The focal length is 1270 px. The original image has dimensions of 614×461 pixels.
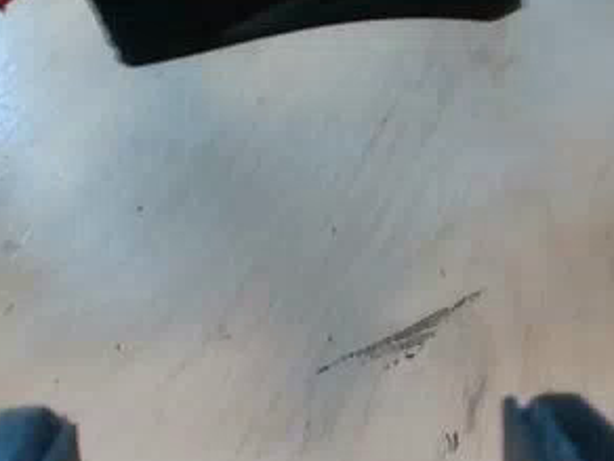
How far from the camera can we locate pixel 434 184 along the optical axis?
0.428 metres

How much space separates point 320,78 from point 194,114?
54 mm

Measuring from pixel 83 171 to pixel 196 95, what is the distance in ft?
0.196

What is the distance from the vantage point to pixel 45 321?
357mm

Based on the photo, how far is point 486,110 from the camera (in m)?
0.465

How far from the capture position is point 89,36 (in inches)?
18.62

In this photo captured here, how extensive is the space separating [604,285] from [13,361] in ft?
0.590

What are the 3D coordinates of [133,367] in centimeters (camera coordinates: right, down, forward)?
(-4.7, 3.7, 34.7)

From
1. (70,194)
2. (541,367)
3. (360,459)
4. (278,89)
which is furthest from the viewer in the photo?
(278,89)

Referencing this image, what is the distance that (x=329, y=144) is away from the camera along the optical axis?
43.8cm

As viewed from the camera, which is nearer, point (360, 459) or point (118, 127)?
point (360, 459)

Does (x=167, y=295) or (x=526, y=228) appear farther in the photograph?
(x=526, y=228)

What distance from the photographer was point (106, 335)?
13.98 inches

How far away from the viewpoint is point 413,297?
383mm

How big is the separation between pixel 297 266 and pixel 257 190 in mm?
38

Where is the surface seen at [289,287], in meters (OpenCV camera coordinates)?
(-0.005, 0.017, 0.380)

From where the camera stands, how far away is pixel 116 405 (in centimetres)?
33.7

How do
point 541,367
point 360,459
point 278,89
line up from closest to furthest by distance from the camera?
point 360,459
point 541,367
point 278,89

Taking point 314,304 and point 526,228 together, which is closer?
point 314,304

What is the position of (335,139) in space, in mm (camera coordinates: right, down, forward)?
(10, -31, 441)

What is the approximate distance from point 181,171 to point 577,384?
5.63 inches

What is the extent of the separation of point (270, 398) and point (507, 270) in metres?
0.095

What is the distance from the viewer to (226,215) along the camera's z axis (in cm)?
40.2
